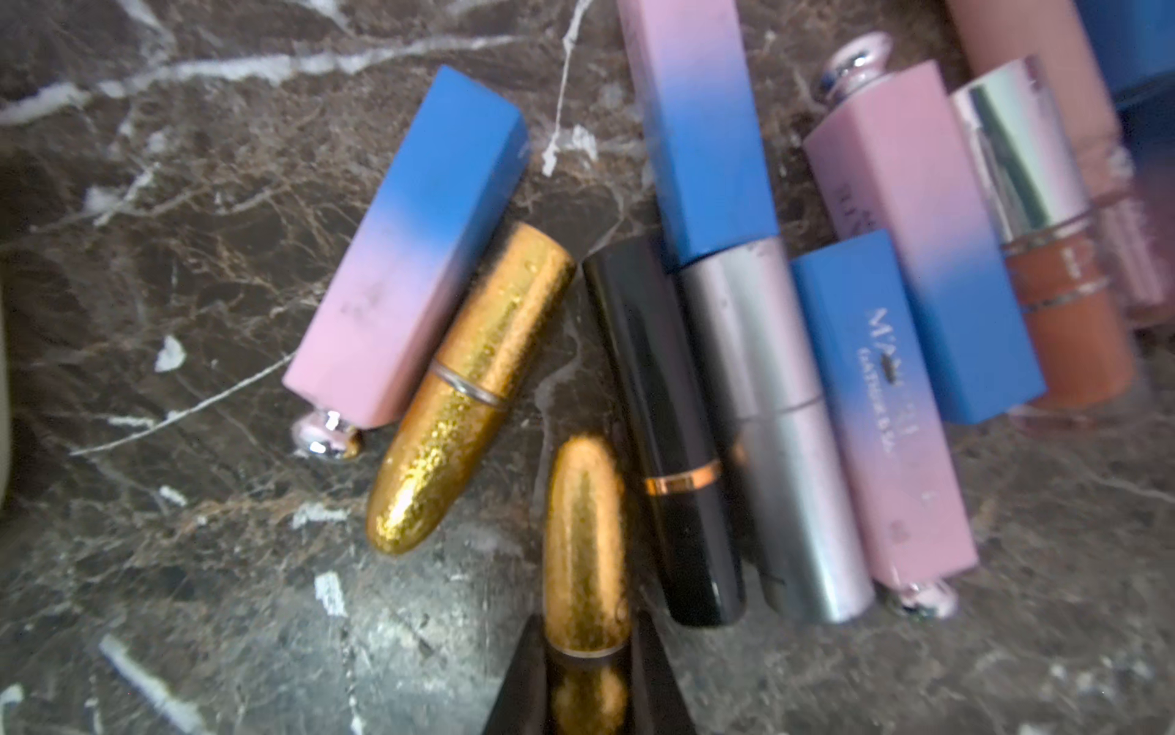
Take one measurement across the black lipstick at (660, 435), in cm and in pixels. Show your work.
Physical span: about 1.7 cm
Edges: (633, 442), (709, 423)
Apparent span = sqrt((709 - 633)^2 + (442 - 423)^2) = 78 px
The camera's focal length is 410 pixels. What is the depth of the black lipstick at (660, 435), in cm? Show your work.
Depth = focal length * physical span / apparent span = 410 * 1.7 / 78 = 8.9 cm
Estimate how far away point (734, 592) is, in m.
0.088
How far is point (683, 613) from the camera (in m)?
0.090
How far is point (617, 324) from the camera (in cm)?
8.8
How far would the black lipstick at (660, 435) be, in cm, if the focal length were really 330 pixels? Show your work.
Depth = focal length * physical span / apparent span = 330 * 1.7 / 78 = 7.2 cm
